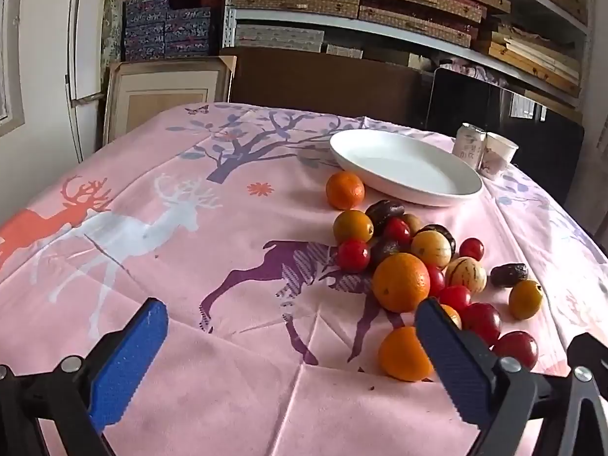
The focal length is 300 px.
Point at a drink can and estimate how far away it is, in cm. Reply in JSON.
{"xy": [470, 138], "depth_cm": 48.2}
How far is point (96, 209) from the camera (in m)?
0.279
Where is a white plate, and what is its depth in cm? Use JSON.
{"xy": [405, 167], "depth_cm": 46.6}
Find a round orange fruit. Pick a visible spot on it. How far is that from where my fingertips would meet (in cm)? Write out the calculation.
Where the fingertips would meet: at (289, 296), depth: about 13.1 cm
Round orange fruit: at (345, 189), depth: about 32.1 cm
Ahead = object depth - fingertip depth = 32.1 - 13.1 = 19.0 cm
Right of the fingertips: about 5.9 cm
Down from the fingertips: about -6.5 cm
Distance = sqrt(ahead^2 + right^2 + down^2) = sqrt(19.0^2 + 5.9^2 + (-6.5)^2) = 20.9 cm
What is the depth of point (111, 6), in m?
1.033
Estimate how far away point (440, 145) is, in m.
0.635
